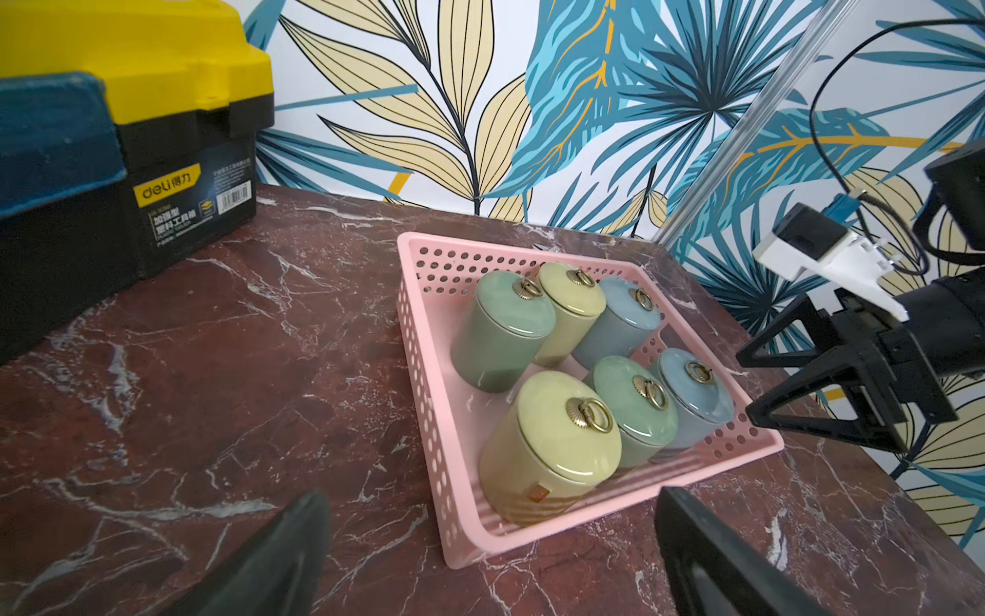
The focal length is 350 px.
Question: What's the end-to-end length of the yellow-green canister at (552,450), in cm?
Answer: Looks like 11.2 cm.

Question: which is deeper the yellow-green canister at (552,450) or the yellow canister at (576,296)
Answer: The yellow canister, I'd say.

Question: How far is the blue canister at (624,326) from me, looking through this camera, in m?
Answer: 0.376 m, roughly.

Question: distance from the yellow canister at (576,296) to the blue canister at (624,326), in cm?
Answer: Looks like 7.0 cm.

